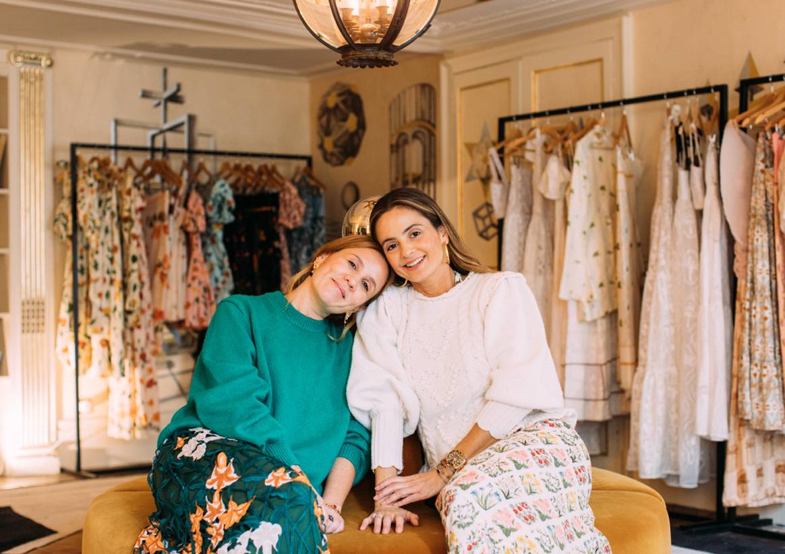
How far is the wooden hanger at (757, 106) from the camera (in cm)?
366.4
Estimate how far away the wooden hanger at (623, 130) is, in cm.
426.6
